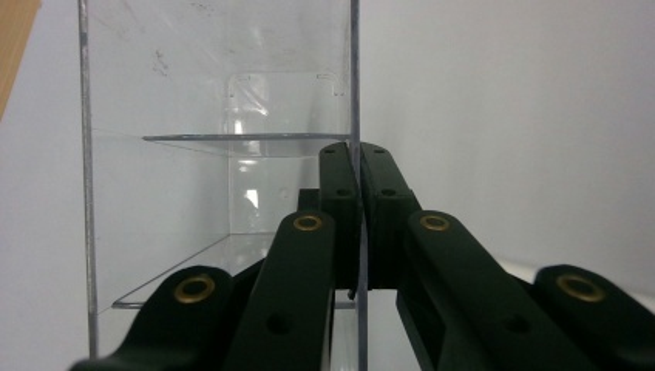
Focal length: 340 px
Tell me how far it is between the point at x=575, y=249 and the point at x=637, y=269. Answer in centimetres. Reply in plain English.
Around 3.2 cm.
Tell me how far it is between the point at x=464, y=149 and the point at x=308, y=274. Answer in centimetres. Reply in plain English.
Around 18.4 cm.
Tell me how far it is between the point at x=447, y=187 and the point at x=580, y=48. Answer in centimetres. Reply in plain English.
Around 12.3 cm.
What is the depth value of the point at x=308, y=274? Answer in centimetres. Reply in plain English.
About 6.1 cm.
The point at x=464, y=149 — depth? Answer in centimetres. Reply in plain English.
Close to 21.6 cm.
